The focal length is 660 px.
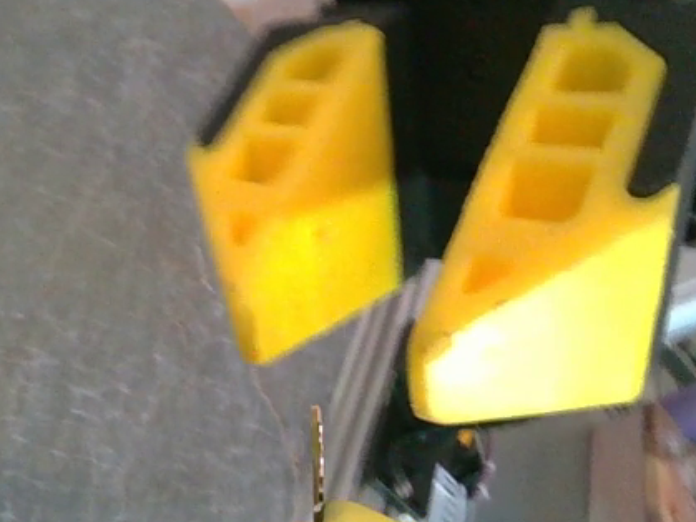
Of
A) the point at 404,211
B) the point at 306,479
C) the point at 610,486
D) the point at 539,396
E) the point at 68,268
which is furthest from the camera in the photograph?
the point at 610,486

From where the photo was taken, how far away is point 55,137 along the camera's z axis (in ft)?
1.475

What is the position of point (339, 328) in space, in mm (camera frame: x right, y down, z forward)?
(-8, 60, 575)

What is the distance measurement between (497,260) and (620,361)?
1.00 inches

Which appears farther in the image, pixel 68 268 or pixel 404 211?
pixel 68 268

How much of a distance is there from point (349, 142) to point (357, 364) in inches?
18.25

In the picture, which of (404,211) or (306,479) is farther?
(306,479)

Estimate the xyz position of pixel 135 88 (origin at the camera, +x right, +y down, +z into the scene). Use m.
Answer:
(-0.175, -0.141, 0.537)

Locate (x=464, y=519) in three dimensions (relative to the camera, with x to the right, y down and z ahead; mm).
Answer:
(103, 229, 572)

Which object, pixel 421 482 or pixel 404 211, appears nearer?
pixel 404 211

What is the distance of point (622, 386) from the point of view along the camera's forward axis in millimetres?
97

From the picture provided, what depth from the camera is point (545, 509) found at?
680mm

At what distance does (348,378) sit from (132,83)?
0.303m

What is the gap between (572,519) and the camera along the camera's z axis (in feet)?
2.329

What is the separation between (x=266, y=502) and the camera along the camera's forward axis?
0.424m

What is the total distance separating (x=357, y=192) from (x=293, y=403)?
0.383 meters

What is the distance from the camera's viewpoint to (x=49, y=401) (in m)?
0.350

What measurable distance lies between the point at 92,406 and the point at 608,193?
348 mm

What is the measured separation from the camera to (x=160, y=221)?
48.2 centimetres

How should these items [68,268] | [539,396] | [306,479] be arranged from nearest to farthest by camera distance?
1. [539,396]
2. [68,268]
3. [306,479]

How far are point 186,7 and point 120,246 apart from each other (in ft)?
1.054

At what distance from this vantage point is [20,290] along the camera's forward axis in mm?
372

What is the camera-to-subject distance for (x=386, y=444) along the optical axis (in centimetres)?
53.9
